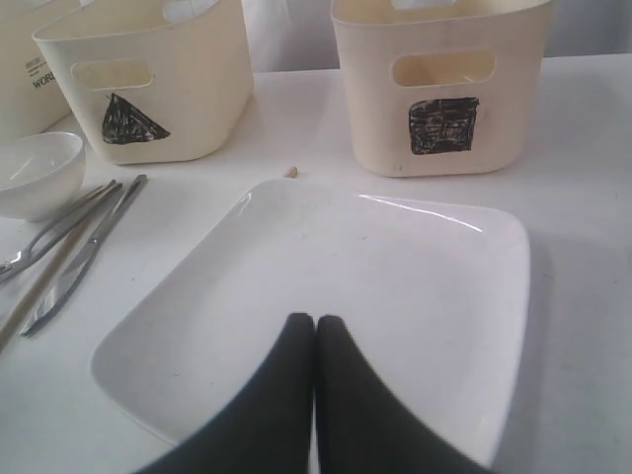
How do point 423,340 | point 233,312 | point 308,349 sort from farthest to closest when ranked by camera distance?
1. point 233,312
2. point 423,340
3. point 308,349

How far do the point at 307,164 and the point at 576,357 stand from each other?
302 millimetres

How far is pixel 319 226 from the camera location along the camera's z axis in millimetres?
406

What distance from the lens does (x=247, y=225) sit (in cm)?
41.3

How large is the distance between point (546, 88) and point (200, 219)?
0.41 metres

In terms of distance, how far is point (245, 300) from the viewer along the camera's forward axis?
1.144 ft

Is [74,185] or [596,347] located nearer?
[596,347]

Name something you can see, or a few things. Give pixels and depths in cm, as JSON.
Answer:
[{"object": "white plate", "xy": [326, 287], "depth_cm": 34.6}]

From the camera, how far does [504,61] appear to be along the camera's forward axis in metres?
0.36

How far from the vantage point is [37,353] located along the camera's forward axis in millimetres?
340

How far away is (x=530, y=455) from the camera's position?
0.770ft

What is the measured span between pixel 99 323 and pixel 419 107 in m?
0.29

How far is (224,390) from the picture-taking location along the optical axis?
0.29 meters

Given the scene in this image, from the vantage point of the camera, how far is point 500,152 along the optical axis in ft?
1.36

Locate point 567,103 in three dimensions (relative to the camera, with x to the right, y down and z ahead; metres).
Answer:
(0.264, -0.118, 0.515)

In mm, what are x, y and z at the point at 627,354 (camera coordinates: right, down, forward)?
(172, 76, 270)

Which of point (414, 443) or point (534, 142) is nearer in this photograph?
point (414, 443)

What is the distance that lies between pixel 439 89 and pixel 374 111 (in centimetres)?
5.5
